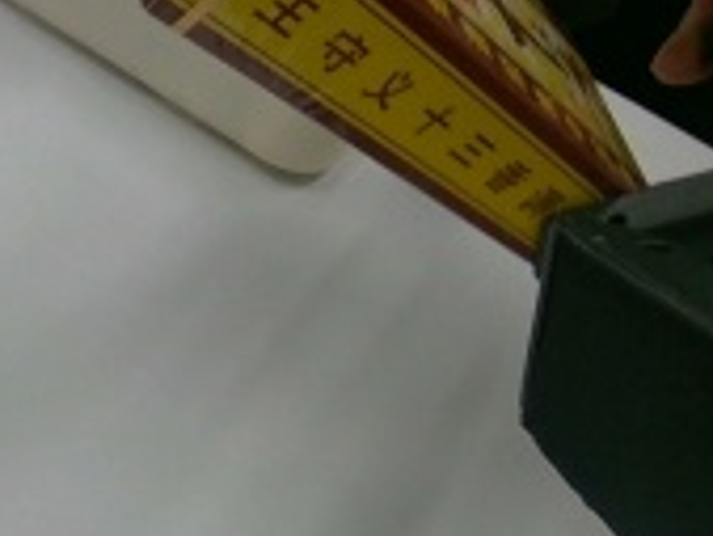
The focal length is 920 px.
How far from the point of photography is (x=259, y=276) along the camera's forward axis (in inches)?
12.34

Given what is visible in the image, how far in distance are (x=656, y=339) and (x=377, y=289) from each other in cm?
24.6

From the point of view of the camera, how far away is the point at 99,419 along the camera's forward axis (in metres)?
0.24

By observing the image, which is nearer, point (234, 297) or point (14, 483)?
point (14, 483)

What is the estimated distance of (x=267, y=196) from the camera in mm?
348

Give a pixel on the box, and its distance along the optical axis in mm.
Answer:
(390, 23), 135 mm

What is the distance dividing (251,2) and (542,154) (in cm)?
6.1

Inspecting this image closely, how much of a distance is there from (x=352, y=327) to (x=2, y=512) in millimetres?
140

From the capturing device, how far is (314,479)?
0.859 ft

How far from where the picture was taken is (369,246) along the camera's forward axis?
0.35m

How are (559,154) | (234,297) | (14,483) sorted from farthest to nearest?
(234,297) > (14,483) > (559,154)

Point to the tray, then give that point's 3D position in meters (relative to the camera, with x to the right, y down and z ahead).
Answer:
[116, 6], at (-0.090, -0.098, 0.336)

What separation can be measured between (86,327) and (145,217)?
5.8 centimetres

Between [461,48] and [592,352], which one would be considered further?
[461,48]

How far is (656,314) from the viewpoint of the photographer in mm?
91

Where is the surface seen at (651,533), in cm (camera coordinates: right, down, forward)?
(2.7, 2.5, 9.1)

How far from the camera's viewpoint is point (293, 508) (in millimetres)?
251

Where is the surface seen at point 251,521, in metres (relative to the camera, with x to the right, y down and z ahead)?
(-0.029, 0.068, 0.242)

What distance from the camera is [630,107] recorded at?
52.6 centimetres
